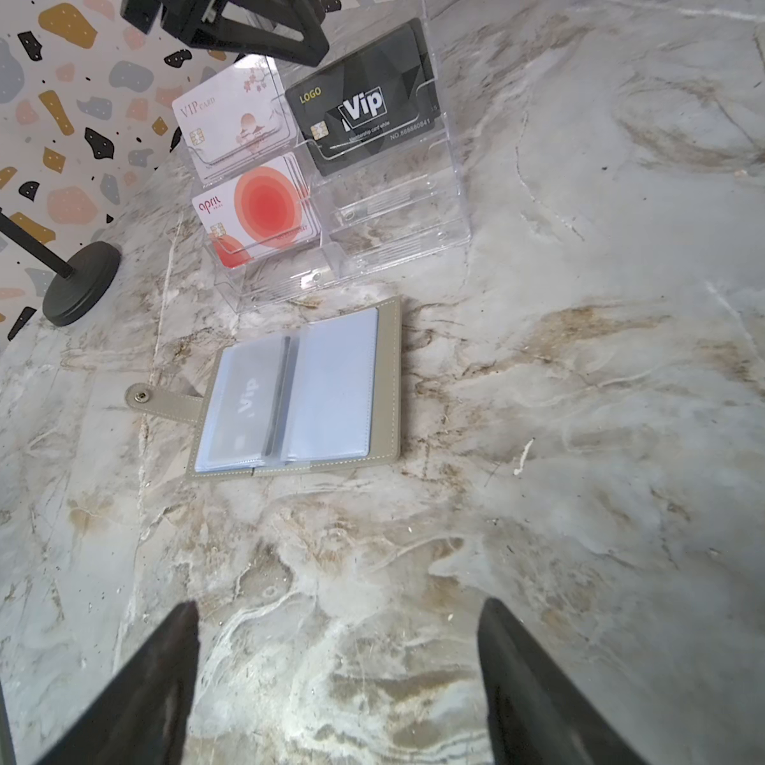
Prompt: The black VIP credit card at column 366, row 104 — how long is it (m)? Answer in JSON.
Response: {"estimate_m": 0.089}

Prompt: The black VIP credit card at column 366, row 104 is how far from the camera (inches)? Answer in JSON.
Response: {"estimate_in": 10.8}

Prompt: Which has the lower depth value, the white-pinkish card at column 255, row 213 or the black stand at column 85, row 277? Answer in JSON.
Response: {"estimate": "white-pinkish card"}

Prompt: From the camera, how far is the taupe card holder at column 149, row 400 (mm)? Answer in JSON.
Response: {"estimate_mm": 340}

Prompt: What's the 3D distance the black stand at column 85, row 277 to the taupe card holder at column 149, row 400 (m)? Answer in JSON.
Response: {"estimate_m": 0.261}

